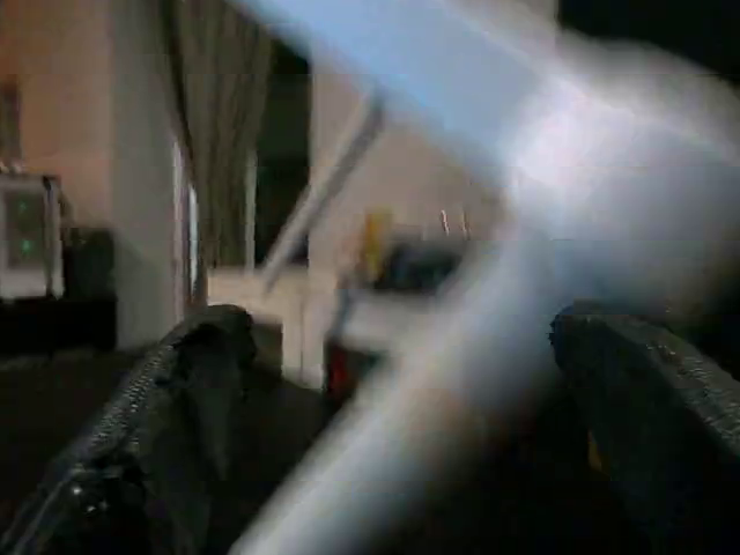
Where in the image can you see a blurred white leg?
(463, 380)

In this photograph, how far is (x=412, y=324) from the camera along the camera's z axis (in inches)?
27.05
